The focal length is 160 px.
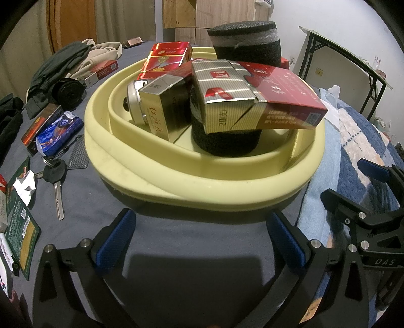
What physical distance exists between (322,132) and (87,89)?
1.212 ft

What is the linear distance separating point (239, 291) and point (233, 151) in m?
0.104

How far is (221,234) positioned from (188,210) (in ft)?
0.092

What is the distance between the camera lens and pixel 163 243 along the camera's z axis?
0.095m

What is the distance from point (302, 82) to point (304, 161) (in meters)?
0.062

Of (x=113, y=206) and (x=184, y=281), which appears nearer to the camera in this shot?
(x=184, y=281)

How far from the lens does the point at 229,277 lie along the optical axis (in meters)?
0.083

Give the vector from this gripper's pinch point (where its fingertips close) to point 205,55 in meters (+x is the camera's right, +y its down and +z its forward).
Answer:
(0.012, -0.228, 0.090)

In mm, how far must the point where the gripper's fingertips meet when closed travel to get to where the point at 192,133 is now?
65

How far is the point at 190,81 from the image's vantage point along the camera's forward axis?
0.111m

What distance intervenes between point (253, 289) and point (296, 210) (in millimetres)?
71

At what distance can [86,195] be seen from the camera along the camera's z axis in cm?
11.1

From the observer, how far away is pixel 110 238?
7.1cm

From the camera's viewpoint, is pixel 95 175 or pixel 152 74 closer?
pixel 95 175

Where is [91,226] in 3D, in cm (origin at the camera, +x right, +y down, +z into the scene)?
(-8.5, 4.7, 9.7)

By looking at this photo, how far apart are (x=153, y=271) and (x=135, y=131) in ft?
0.325

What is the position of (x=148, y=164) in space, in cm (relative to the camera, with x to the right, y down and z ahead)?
(-2.7, -0.2, 8.2)

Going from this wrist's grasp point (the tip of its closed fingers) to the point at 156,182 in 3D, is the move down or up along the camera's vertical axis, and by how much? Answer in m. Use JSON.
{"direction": "up", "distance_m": 0.027}

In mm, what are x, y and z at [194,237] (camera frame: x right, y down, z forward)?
(-2, 48, 98)

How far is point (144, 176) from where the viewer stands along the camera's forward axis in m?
0.081

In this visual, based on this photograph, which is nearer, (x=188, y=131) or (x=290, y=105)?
(x=290, y=105)

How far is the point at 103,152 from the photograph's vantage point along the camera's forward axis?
91 mm

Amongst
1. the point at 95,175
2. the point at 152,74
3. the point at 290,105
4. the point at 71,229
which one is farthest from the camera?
the point at 152,74

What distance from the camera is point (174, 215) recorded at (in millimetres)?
106

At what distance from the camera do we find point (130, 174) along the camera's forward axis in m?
0.084

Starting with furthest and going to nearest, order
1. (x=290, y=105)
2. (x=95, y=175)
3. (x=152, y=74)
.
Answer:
1. (x=152, y=74)
2. (x=95, y=175)
3. (x=290, y=105)

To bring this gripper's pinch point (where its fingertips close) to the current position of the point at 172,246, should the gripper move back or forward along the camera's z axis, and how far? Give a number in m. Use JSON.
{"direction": "back", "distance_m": 0.036}
